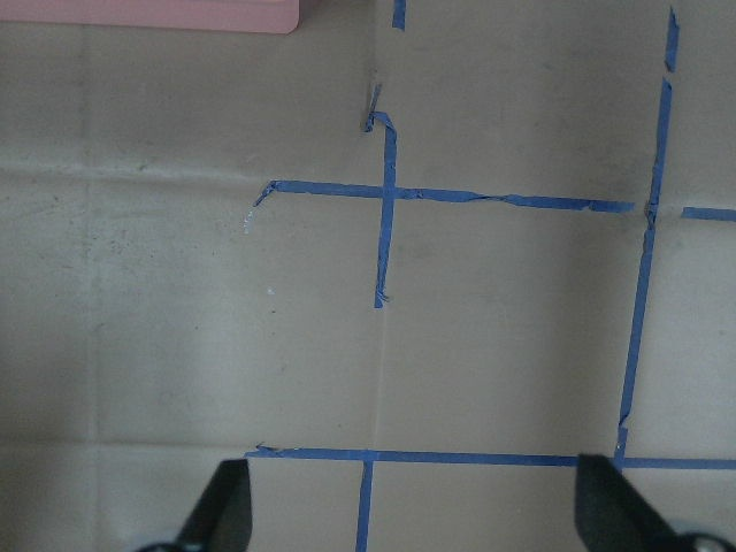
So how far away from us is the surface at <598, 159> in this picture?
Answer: 47.2 centimeters
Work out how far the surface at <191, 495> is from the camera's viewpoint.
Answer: 49.1 centimeters
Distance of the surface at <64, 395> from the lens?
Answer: 47.1 centimeters
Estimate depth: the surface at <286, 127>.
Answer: 45.2 centimeters
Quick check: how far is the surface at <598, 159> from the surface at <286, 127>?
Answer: 27.3 centimeters
